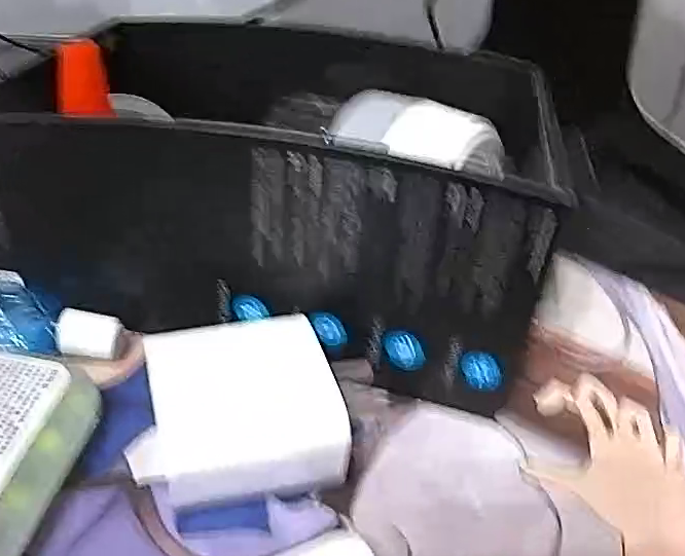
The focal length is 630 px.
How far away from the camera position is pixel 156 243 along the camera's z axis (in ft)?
0.549

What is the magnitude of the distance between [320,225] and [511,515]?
0.285ft

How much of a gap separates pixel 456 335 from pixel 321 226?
44 millimetres

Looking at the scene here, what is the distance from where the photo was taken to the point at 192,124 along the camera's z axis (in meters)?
0.146

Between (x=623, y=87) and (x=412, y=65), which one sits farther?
(x=623, y=87)

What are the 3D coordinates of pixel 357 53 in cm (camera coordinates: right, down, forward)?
(0.8, -8.9, 23.9)

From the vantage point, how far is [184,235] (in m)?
0.164

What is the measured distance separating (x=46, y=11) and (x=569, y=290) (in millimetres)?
762

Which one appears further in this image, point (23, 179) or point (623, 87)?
point (623, 87)

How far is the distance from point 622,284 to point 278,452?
0.590 ft

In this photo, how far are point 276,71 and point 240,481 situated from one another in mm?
175

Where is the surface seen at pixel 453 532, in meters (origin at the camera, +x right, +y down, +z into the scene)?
(0.029, 0.061, 0.144)

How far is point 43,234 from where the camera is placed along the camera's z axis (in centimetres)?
17.4

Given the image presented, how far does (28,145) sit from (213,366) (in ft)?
0.268

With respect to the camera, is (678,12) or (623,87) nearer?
(623,87)

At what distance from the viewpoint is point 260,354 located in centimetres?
14.9

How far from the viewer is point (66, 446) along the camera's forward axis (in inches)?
5.48

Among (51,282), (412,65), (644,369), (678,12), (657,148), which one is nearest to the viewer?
(51,282)

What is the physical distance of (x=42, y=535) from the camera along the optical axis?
129 mm

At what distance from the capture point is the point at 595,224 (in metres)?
0.288

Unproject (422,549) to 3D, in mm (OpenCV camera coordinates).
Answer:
(20, 63, 139)

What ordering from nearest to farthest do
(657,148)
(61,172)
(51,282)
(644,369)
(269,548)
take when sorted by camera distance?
(269,548) → (61,172) → (51,282) → (644,369) → (657,148)

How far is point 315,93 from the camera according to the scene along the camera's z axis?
0.252 m
